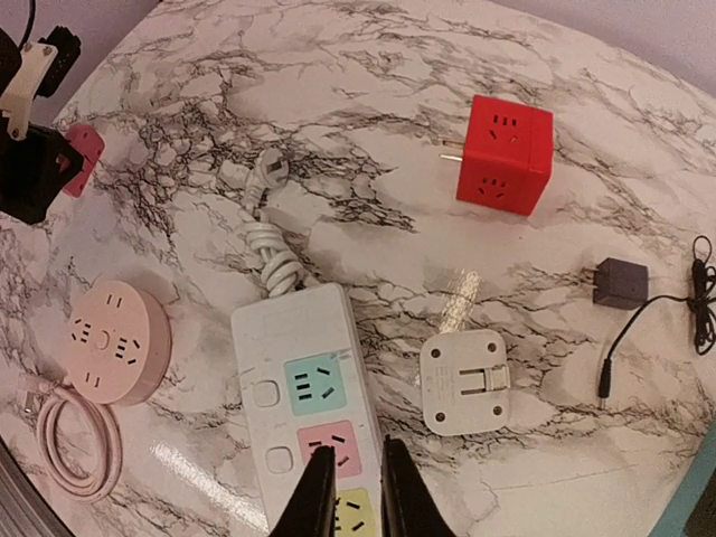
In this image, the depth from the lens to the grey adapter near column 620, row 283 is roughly 21.3 centimeters.
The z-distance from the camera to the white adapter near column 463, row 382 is 22.2 centimeters.
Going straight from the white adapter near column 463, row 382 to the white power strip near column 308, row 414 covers 9.6 centimeters.
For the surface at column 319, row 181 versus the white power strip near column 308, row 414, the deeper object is the surface at column 319, row 181.
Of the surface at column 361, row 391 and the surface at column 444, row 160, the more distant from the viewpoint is the surface at column 444, row 160.
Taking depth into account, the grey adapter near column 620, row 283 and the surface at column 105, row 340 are 37.5 centimeters apart.
